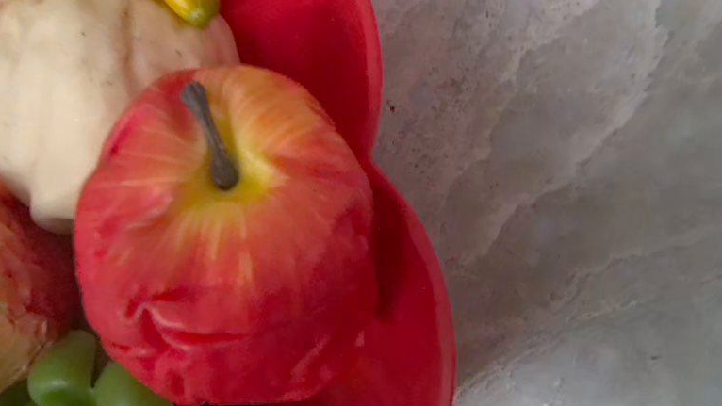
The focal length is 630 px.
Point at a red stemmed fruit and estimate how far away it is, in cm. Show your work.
Position in the image: (227, 203)
Opposite edges: (75, 243), (371, 229)
Size in pixels = √((371 − 75)² + (243 − 229)²) = 296 px
Physical size ≈ 5.6 cm
Depth = focal length × physical size / size in pixels = 630 × 5.6 / 296 = 11.9 cm
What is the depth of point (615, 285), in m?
0.171
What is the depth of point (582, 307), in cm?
17.4
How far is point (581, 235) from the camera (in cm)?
17.5
